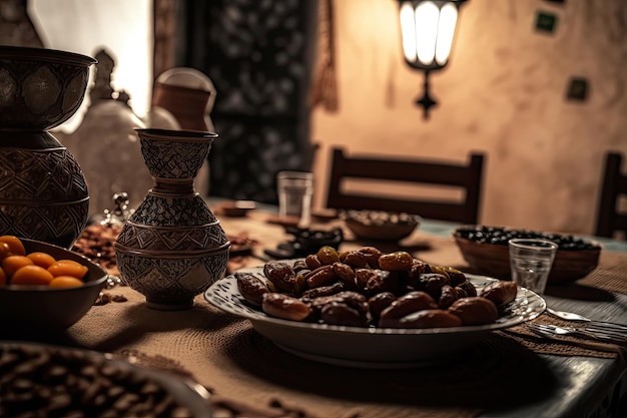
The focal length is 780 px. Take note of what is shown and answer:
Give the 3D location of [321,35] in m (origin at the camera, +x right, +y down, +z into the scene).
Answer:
(0.04, -0.82, 3.68)

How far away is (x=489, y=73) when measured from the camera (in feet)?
11.6

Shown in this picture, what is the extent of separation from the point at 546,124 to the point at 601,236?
1.48 m

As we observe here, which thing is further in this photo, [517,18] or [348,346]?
[517,18]

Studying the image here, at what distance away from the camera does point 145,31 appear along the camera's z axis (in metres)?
3.64

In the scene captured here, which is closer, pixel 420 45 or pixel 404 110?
pixel 420 45

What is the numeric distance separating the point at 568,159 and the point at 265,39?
4.87ft

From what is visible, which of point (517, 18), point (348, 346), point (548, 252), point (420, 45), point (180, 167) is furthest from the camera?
point (517, 18)

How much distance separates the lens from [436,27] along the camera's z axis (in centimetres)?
284

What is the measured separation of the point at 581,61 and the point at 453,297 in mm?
2812

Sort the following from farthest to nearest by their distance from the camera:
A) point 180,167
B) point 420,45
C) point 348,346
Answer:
point 420,45, point 180,167, point 348,346

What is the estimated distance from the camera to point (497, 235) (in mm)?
1346

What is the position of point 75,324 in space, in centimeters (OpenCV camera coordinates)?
(-28, 13, 90)

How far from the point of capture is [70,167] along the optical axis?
3.35 ft

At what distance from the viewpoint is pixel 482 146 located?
3576 mm

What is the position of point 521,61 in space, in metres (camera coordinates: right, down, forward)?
(0.93, -0.66, 3.46)

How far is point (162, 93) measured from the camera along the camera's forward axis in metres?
1.62

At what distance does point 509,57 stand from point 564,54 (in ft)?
0.78

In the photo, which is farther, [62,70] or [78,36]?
[78,36]

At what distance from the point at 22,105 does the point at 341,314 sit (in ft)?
1.64

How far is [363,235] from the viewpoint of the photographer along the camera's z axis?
161 cm

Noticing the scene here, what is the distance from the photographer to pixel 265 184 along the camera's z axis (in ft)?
12.5

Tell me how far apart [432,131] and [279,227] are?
2045mm
